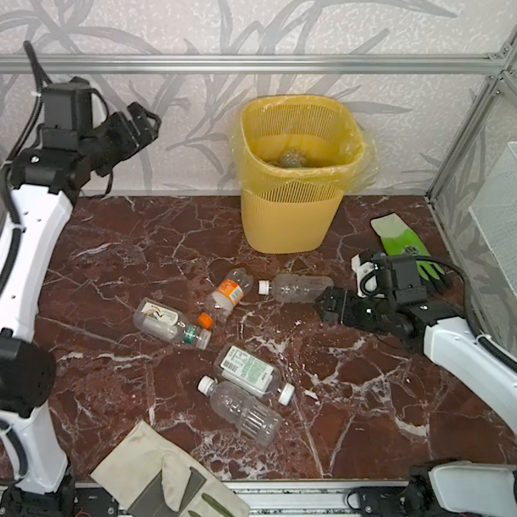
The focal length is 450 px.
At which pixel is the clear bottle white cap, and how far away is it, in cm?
(293, 159), 107.2 cm
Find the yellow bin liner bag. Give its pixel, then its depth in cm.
(309, 136), 109.8 cm
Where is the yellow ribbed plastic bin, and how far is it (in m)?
(298, 154), 1.080 m
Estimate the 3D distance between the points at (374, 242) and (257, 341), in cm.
42.9
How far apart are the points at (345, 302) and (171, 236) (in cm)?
50.6
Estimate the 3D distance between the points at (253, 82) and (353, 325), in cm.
58.9
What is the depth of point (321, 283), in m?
0.99
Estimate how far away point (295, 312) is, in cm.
100.3
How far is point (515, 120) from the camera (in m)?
0.98
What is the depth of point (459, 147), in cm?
113.7
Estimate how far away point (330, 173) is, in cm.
86.5
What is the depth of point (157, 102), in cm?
107.2
